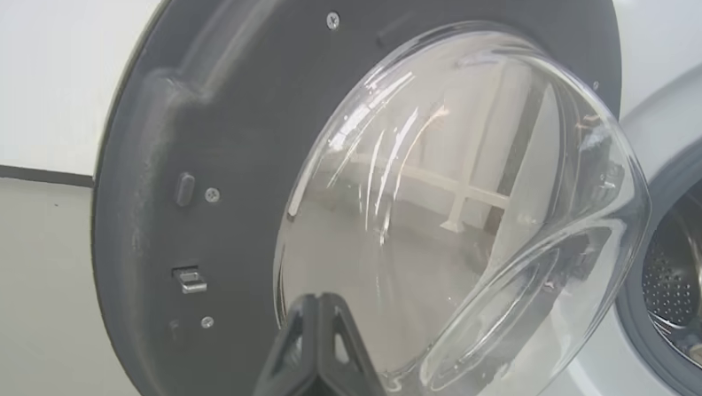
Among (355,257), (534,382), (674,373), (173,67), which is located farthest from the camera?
(674,373)

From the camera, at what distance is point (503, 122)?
273 mm

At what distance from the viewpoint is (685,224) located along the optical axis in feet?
2.400

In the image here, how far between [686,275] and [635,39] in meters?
0.499

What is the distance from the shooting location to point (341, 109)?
0.766ft

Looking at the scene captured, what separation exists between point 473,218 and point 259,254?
0.447 ft

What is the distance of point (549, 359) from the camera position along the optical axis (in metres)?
0.337

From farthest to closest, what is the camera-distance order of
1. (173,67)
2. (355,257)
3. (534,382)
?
(534,382) → (355,257) → (173,67)

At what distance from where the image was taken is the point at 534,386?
33.1 cm

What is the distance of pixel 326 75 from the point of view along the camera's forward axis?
22.4 cm

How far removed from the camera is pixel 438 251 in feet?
0.885

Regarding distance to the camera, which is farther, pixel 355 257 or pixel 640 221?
pixel 640 221

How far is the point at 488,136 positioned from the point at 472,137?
0.039 ft

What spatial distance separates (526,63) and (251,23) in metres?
0.167

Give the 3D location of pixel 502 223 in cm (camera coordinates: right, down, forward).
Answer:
(9.9, 1.7, 28.6)

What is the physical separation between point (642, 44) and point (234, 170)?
1.420 ft

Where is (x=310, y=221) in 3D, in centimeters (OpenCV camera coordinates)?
(-2.2, 1.3, 23.9)

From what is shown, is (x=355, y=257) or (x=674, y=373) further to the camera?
(x=674, y=373)

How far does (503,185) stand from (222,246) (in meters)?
0.178

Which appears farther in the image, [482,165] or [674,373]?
[674,373]

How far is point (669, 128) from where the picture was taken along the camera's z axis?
0.453 m

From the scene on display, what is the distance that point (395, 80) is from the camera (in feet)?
0.793

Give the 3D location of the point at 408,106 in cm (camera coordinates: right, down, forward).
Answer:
(3.1, -4.8, 24.4)
